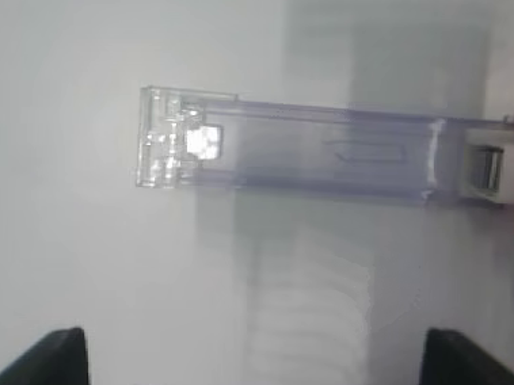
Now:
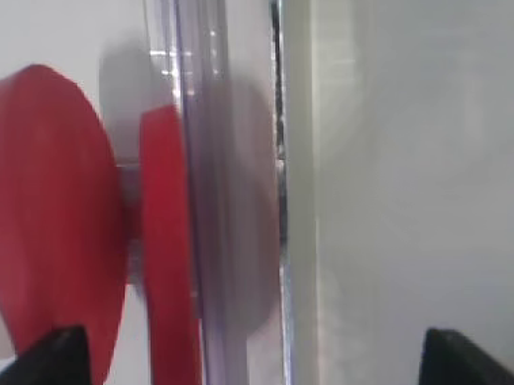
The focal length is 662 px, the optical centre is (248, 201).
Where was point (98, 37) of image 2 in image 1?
out of view
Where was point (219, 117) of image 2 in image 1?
out of view
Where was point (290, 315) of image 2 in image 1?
out of view
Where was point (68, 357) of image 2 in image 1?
on the gripper
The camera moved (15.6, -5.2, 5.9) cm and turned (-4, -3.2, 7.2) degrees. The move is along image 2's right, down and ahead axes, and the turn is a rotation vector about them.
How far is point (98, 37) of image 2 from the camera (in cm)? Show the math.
In image 1: out of view, so can't triangulate
Depth ~ 18.2 cm
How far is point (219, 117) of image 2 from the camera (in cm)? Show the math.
In image 1: out of view, so can't triangulate
Depth ~ 18.5 cm
